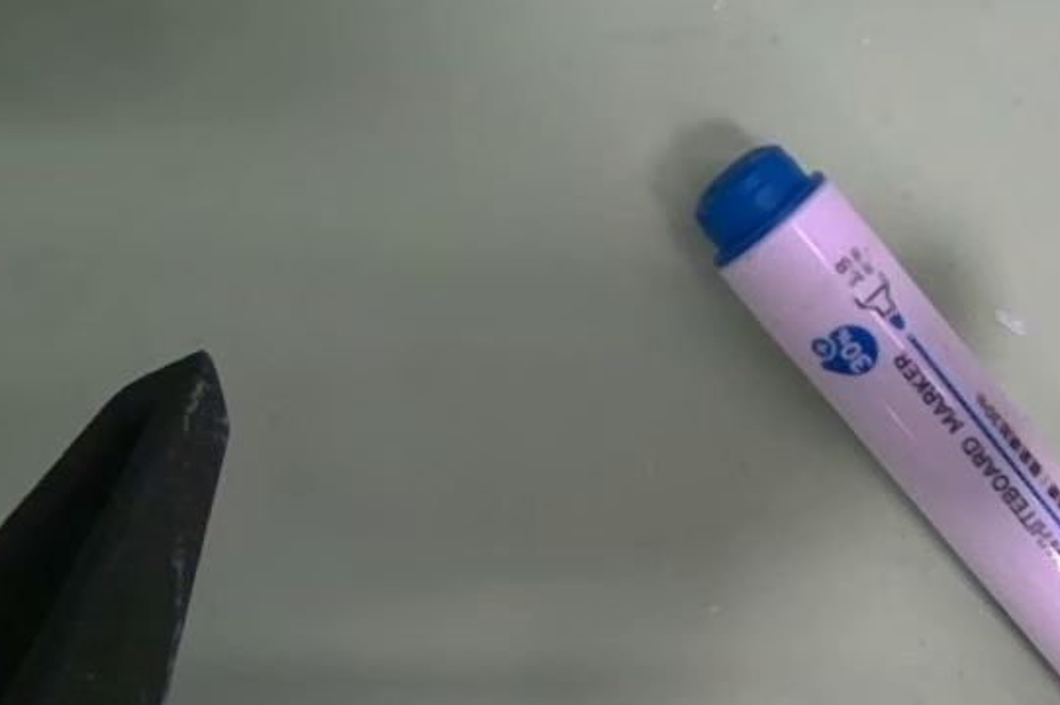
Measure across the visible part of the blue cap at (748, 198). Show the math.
Actual size ≈ 1.3 cm
Edge pixels: (707, 236), (792, 160)
Apparent size = √((792 − 707)² + (236 − 160)²) = 114 px
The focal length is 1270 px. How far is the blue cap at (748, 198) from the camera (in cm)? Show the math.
Distance from the camera = focal length × actual size / apparent size = 1270 × 1.3 / 114 = 14.5 cm
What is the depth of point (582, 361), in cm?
15.5
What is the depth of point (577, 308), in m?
0.154
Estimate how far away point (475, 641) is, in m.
0.157
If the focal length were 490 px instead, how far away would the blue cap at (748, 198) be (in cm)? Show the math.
Distance from the camera = focal length × actual size / apparent size = 490 × 1.3 / 114 = 5.6 cm
